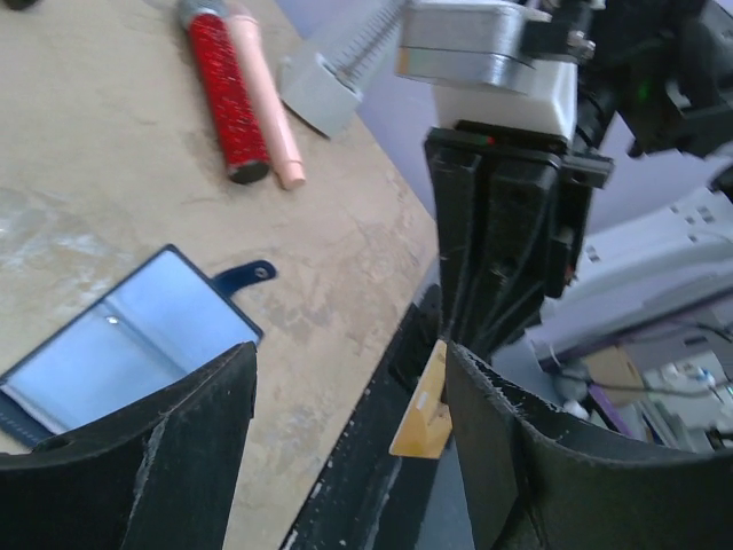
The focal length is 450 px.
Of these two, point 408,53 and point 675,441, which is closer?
point 408,53

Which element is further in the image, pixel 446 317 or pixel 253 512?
pixel 253 512

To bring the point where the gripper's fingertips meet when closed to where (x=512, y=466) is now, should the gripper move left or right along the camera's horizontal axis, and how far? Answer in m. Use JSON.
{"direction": "right", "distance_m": 0.033}

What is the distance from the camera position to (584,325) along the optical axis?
78.9cm

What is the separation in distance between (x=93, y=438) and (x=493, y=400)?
0.245 feet

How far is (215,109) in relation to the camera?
0.436 m

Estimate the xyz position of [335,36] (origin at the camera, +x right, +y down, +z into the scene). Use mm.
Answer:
(-48, -298, 544)

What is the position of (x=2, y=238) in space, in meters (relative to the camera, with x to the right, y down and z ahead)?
(-0.217, -0.023, 0.258)

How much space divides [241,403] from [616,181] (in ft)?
2.305

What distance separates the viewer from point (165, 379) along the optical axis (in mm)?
281

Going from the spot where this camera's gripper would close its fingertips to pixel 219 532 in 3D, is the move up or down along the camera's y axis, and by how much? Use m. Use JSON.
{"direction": "down", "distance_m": 0.039}

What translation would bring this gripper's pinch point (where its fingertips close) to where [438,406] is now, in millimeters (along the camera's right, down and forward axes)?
(38, 35, 59)

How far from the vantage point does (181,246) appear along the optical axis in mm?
350

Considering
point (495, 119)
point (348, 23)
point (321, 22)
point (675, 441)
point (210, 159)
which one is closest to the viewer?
point (495, 119)

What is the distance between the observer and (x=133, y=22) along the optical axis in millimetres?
428

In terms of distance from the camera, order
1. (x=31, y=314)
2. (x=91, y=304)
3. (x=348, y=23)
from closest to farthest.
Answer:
(x=31, y=314) → (x=91, y=304) → (x=348, y=23)

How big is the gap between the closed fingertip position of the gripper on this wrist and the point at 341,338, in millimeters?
302

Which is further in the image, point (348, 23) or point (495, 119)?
point (348, 23)

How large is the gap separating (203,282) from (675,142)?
1.037 feet

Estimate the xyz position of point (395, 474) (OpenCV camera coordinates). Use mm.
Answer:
(20, 179, 406)

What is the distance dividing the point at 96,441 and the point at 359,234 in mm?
501

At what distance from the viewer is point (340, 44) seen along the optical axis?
541 mm

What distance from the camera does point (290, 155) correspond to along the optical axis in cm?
47.5

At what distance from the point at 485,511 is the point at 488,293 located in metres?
0.118

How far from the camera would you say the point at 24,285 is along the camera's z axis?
25.6 cm

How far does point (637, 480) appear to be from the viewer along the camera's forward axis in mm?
44

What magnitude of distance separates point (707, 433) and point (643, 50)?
1500mm
